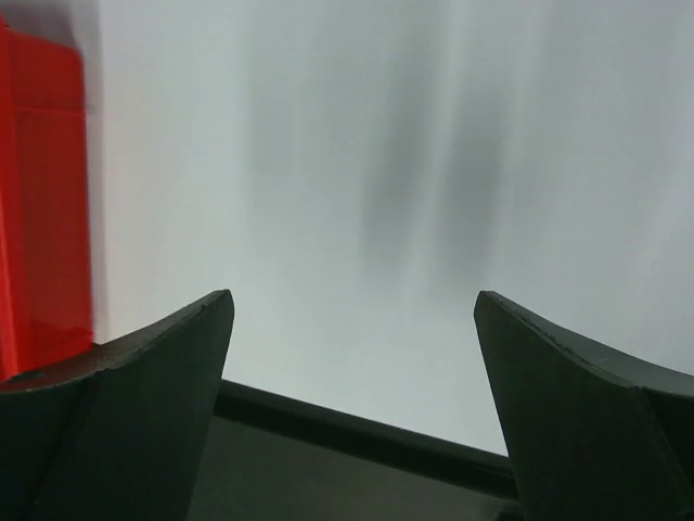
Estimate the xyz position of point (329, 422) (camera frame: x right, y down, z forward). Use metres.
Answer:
(-0.011, 0.111, 0.319)

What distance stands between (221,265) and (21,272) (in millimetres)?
126

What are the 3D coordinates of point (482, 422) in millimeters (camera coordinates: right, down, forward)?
(95, 101, 289)

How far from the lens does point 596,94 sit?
23.1 cm

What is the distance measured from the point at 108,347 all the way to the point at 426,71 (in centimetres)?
23.4

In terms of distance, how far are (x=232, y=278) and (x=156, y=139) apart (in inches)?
4.67

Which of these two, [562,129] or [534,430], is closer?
[534,430]

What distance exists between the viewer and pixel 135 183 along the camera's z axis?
0.328m

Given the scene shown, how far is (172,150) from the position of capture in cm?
31.4

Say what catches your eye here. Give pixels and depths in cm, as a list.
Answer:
- pale desk (358, 163): 27.7 cm

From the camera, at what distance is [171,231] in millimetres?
328

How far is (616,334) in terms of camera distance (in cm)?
25.4

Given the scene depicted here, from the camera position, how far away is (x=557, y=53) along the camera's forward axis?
9.16 inches

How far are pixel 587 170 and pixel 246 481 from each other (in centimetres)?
33.7

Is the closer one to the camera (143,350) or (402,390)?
(143,350)

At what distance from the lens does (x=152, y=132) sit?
316mm

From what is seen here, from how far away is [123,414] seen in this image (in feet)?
0.282
